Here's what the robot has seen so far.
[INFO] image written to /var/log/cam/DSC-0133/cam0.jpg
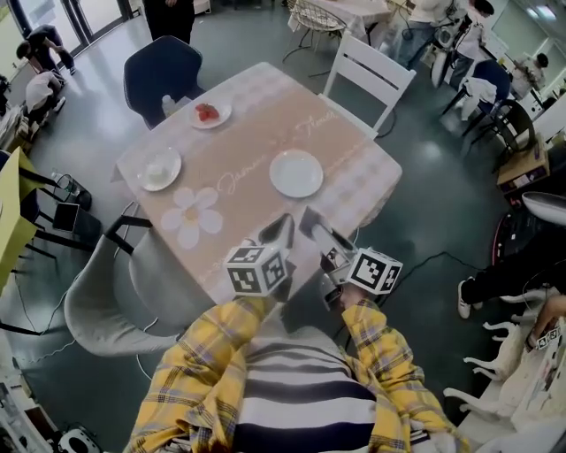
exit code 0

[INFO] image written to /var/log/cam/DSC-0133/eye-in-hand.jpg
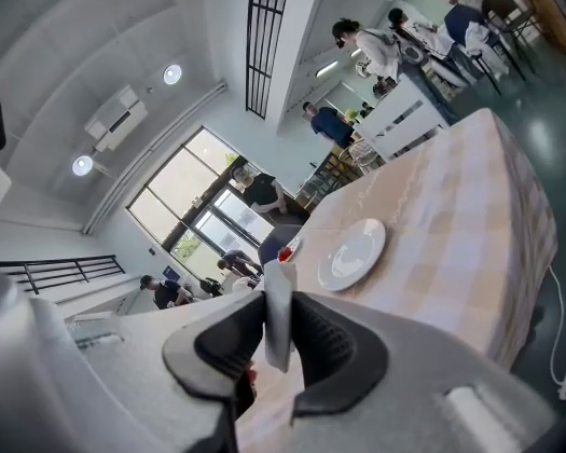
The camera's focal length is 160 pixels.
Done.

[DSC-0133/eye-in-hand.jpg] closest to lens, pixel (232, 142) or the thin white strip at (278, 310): The thin white strip at (278, 310).
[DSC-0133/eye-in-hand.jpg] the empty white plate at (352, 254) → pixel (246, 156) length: 4.52 meters.
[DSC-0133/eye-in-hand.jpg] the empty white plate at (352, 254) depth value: 0.27 meters.
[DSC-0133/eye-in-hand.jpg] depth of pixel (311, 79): 3.38 meters.
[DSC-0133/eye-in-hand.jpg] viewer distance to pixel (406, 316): 0.13 meters.
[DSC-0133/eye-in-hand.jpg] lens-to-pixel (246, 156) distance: 4.17 meters.
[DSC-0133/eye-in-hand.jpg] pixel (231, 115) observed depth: 4.13 meters.
